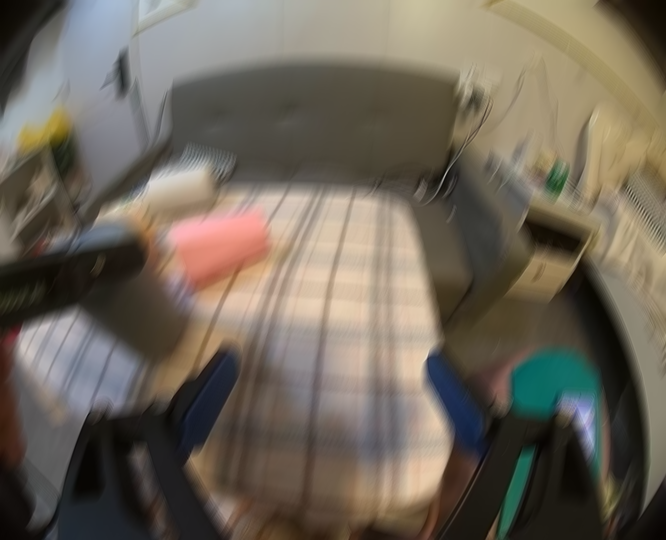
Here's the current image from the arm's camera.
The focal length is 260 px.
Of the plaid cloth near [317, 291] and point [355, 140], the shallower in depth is the plaid cloth near [317, 291].
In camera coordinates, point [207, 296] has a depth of 234 millimetres.
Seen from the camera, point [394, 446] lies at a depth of 147 millimetres.
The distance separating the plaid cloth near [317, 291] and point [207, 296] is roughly 109 millimetres.
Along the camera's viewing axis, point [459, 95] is 660 millimetres out.
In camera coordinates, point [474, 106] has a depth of 704 millimetres.
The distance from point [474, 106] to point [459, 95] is 98 millimetres.
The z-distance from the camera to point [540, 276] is 820 millimetres.
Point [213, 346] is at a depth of 196 millimetres.
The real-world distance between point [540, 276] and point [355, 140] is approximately 926 millimetres.
